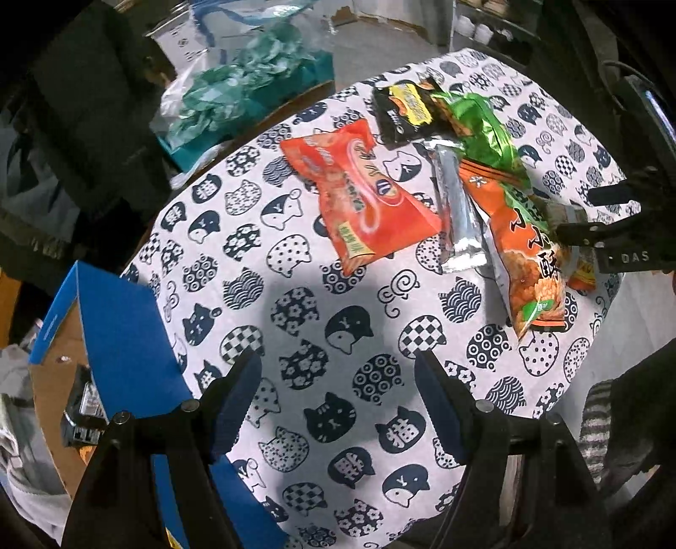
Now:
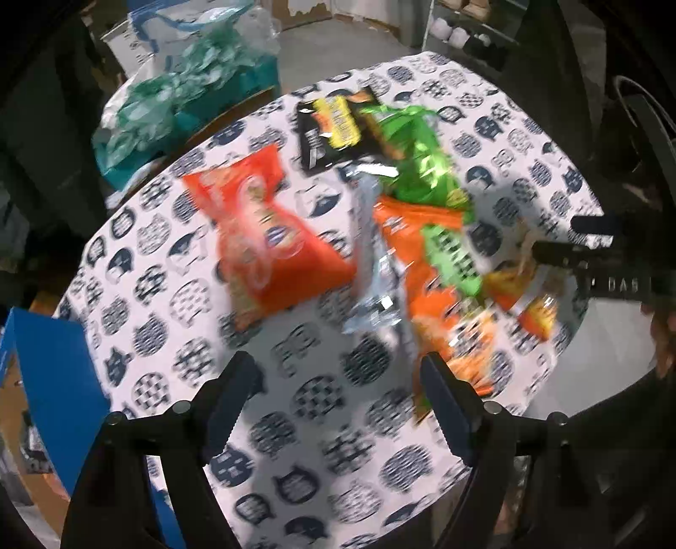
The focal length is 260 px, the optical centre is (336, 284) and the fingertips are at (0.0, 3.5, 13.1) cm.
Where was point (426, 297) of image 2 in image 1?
[512, 233]
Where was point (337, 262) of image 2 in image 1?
[430, 215]
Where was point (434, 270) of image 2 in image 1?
[516, 212]
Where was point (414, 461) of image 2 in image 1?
[510, 392]
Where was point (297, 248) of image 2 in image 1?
[400, 199]
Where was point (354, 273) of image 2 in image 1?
[443, 226]
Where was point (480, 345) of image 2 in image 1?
[557, 270]
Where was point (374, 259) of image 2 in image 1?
[462, 210]
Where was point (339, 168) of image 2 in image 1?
[416, 144]
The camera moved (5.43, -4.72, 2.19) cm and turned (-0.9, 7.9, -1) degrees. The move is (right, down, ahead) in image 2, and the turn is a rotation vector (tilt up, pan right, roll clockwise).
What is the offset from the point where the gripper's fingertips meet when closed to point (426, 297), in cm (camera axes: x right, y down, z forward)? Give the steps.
In image 1: (512, 233)
Lens distortion: too large to triangulate
Depth: about 15.5 cm
Right of the camera: about 5.6 cm
Down from the camera: about 0.8 cm
From the fingertips = (right, down, depth) - fingertips = (5.6, 0.8, 15.5) - (0.0, 3.5, 13.1) = (5.6, -2.7, 2.4) cm
If I closed now, would that point be between the fingertips? no
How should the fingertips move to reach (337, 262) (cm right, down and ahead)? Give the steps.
In image 1: (430, 215)
Lens distortion: too large to triangulate
Depth: about 20.4 cm
Right of the camera = (x - centre x) * depth / focal length = (337 - 336) * 20.4 / 260 = 0.1 cm
Down from the camera = (y - centre y) * depth / focal length = (262 - 284) * 20.4 / 260 = -1.7 cm
From the fingertips = (right, down, depth) - fingertips = (0.1, -1.7, 20.4) - (0.0, 3.5, 13.1) = (0.1, -5.2, 7.3) cm
If I closed now, would that point be between the fingertips? no
